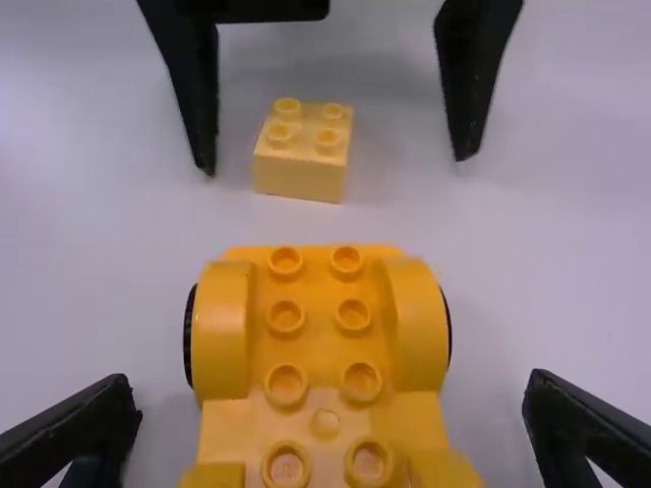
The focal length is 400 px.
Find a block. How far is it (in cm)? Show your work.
Pixel: (303, 142)
Opposite edges: (296, 197), (307, 103)
Size in the image = √((307 - 296)² + (197 - 103)²) = 95 px
Real size ≈ 3.6 cm
Depth = focal length · real size / size in the image = 400 · 3.6 / 95 = 15.2 cm
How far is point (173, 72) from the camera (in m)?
0.13
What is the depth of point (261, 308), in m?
0.10
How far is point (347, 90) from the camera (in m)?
0.20
